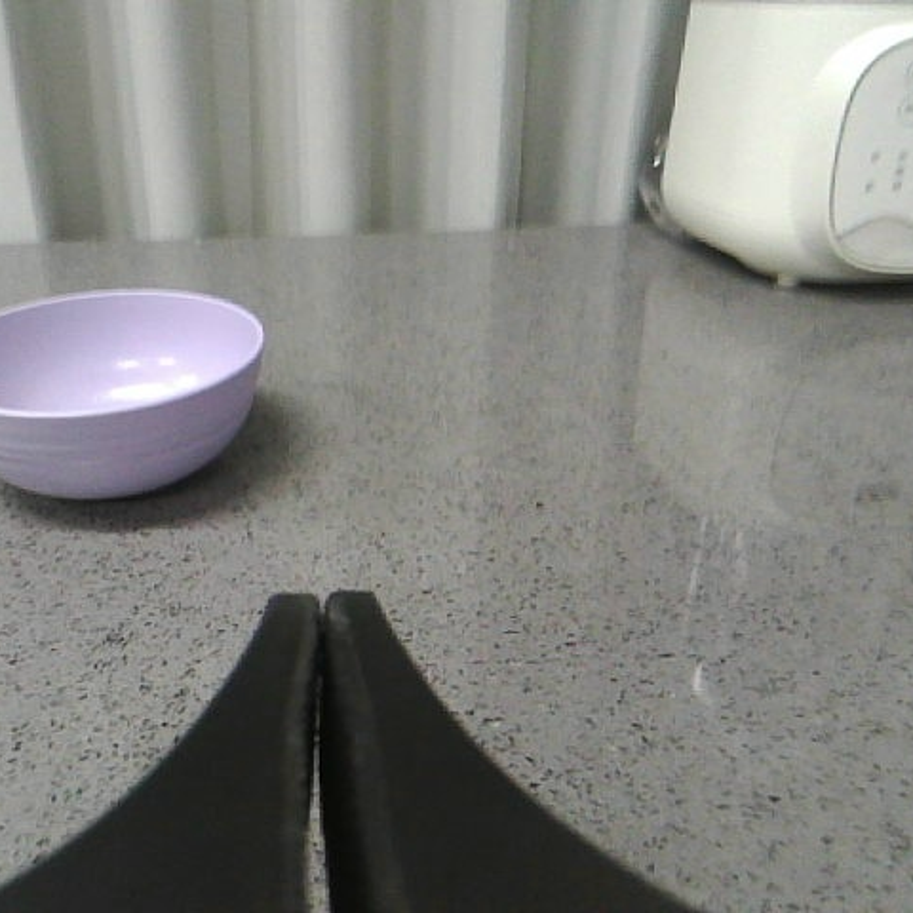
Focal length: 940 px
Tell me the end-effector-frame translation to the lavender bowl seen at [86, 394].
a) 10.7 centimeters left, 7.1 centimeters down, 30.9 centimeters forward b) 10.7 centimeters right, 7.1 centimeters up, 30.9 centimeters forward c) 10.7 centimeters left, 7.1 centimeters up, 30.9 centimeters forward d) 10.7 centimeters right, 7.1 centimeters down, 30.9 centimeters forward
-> a
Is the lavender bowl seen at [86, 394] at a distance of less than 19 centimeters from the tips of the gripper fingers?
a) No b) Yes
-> a
